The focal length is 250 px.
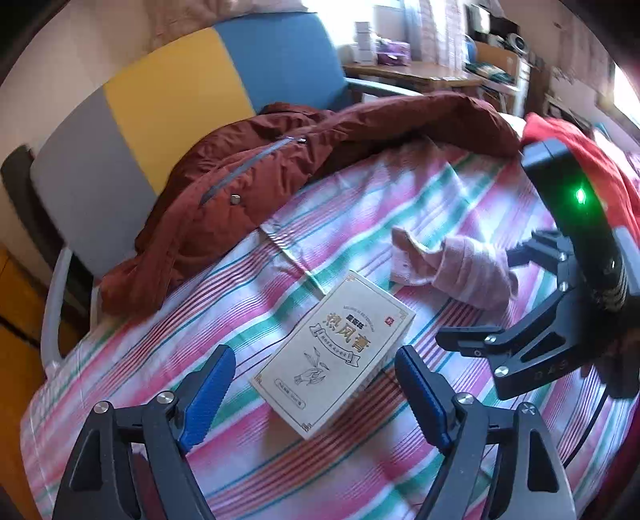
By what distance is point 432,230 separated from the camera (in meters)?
0.236

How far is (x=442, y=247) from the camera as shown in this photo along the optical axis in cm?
18.3

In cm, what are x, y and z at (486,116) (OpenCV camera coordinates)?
(25.9, -24.6, 24.0)

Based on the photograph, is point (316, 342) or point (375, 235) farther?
point (375, 235)

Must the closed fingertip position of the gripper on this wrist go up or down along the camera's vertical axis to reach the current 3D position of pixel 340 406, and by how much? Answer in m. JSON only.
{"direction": "down", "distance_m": 0.033}

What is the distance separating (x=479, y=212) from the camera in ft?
0.787

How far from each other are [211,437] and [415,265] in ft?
0.747

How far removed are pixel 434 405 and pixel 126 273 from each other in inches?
10.72

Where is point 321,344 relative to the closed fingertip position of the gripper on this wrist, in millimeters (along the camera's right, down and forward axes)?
(4, 2, 6)

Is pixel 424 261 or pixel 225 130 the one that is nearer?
pixel 424 261

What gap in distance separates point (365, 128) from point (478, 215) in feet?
0.594

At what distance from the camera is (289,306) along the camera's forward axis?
21.8cm

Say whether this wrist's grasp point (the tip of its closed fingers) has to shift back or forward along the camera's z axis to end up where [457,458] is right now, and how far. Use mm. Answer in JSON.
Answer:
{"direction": "back", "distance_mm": 85}

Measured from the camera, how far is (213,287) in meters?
0.239

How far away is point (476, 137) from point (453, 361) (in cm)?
35.2

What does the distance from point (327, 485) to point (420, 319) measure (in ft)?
0.486

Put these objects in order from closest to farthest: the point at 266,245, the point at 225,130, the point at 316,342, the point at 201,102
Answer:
the point at 316,342 < the point at 266,245 < the point at 225,130 < the point at 201,102

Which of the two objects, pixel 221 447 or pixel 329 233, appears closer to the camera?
pixel 221 447

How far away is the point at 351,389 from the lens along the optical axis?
0.402ft

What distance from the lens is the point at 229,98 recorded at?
0.548 m

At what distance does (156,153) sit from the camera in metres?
0.533

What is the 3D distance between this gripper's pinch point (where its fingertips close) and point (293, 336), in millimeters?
17

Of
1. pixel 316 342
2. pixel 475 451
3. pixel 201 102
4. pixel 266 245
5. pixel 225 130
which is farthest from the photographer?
pixel 201 102

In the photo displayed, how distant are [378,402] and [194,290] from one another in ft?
0.677

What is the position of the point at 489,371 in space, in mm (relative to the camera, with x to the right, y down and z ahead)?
(138, 73, 149)

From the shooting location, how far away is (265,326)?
21.5cm

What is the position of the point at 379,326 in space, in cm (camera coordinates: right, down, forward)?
(3.7, 2.7, 13.5)
